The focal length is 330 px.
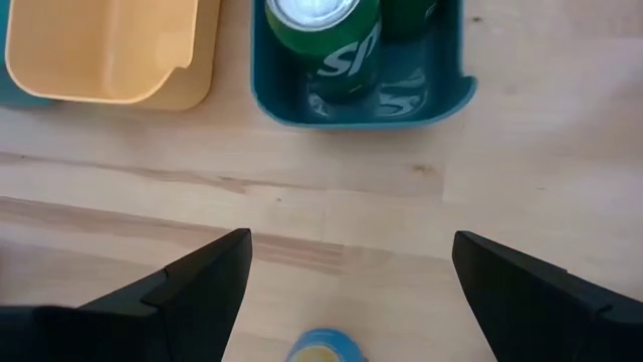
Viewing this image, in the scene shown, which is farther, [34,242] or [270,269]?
[34,242]

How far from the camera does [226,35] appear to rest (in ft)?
0.998

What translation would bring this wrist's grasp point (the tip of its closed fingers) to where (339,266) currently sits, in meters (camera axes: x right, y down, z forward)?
(0.003, 0.055, 0.174)

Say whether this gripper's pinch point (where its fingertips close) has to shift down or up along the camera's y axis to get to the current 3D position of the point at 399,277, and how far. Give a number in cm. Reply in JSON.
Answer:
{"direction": "down", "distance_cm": 6.2}

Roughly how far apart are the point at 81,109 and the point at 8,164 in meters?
0.104

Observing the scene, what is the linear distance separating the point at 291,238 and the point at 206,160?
109 millimetres

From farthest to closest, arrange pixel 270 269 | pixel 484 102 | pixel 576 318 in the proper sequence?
pixel 270 269
pixel 484 102
pixel 576 318

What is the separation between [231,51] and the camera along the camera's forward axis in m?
0.303

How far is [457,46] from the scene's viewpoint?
0.224 m

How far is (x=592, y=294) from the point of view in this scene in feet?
0.210

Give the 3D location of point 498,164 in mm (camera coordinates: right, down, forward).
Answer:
(143, -15, 263)

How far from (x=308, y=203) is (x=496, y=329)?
0.214m

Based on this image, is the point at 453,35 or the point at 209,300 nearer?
the point at 209,300

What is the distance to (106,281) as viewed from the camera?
12.62 inches

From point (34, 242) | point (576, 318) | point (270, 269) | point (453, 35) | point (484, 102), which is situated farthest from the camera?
point (34, 242)

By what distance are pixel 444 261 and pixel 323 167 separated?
5.10 inches

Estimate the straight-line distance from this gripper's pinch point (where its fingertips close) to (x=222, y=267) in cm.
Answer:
4.5

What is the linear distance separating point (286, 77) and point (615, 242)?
287mm

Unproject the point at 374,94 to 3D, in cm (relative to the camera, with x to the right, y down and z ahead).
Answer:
(4.4, -7.5, 27.7)

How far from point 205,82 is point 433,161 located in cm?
21.0

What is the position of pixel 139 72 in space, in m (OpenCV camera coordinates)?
(-0.180, -0.107, 0.316)

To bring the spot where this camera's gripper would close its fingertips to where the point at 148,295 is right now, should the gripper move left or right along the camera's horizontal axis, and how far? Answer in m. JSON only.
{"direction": "left", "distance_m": 0.044}

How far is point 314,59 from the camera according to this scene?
0.607 feet

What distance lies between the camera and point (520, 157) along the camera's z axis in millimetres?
260

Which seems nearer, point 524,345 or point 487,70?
point 524,345

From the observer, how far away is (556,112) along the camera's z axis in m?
0.256

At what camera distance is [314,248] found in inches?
11.31
